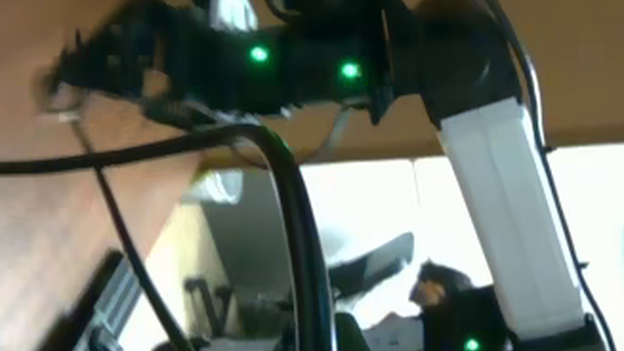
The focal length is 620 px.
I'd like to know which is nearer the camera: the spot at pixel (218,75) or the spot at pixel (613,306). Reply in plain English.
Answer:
Closer: the spot at pixel (218,75)
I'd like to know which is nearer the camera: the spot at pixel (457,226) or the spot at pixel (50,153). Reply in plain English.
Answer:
Closer: the spot at pixel (50,153)
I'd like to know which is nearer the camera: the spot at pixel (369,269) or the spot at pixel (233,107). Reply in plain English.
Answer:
Closer: the spot at pixel (233,107)
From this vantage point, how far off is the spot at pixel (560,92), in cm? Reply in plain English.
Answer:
87.9 centimeters.
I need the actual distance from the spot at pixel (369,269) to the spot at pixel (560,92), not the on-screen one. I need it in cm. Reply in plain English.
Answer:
It comes to 179.2 centimeters.
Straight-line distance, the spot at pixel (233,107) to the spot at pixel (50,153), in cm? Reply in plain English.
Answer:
About 31.7 centimeters.
